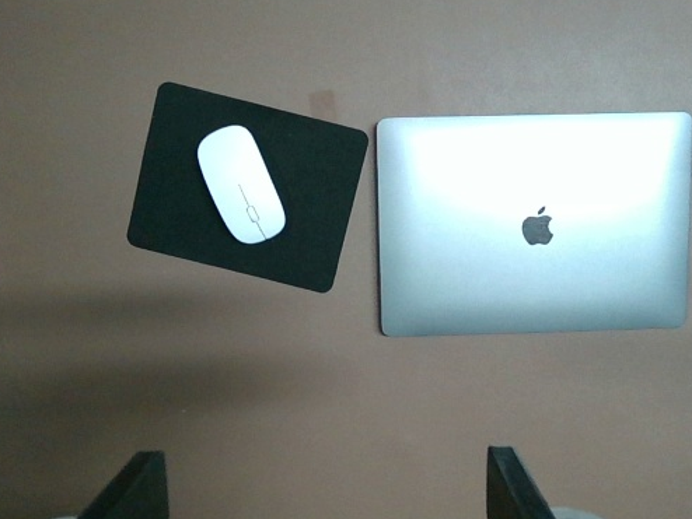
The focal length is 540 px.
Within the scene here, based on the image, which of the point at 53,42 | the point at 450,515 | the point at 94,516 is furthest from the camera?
the point at 450,515

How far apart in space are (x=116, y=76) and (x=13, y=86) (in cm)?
10.0

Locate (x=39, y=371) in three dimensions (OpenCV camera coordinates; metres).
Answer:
(-0.307, 0.113, 0.553)

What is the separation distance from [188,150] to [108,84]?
0.318ft

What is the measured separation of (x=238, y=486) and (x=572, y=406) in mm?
350

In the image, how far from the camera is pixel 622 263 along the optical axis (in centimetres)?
51.9

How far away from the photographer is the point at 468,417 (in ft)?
1.790

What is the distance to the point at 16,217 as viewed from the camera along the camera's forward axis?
0.537 meters

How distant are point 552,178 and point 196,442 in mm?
441

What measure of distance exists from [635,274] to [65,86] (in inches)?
22.81

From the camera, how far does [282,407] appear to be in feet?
1.805

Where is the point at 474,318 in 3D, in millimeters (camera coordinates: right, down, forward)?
(126, 58, 528)

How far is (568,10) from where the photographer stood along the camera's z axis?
50.0cm

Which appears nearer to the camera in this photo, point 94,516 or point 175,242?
point 94,516

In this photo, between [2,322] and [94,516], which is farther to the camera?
[2,322]

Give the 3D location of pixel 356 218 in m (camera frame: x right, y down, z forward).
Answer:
(0.011, -0.039, 0.527)

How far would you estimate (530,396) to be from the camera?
541 millimetres

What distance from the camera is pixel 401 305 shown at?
530mm

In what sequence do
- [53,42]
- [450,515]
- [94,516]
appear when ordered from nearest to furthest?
[94,516] < [53,42] < [450,515]

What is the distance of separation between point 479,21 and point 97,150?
0.384 metres

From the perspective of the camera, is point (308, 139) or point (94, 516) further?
point (308, 139)

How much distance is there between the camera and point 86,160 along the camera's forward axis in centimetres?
52.8

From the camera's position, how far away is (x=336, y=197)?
525mm
